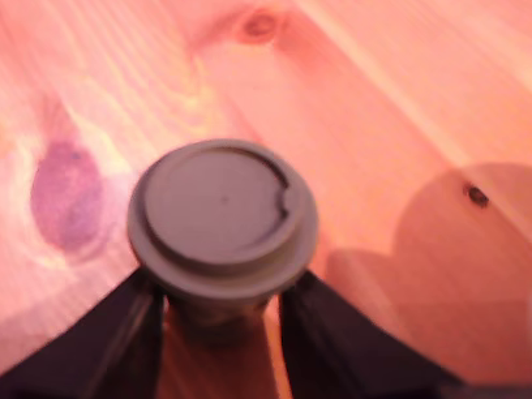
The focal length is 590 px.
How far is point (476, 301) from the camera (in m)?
0.149
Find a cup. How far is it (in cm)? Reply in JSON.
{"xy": [223, 217], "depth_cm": 10.3}
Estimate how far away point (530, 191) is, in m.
0.172
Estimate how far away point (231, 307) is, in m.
0.103
